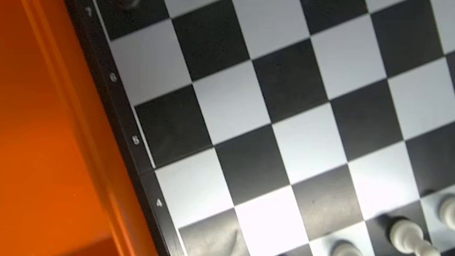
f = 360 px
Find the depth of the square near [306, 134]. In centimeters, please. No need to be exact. 18 cm from the camera.
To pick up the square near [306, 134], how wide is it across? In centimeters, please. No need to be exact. I'd estimate 3 cm.
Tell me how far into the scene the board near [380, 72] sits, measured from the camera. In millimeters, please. It's roughly 181 mm from the lens.
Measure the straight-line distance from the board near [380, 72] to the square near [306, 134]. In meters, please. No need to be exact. 0.05 m or so.
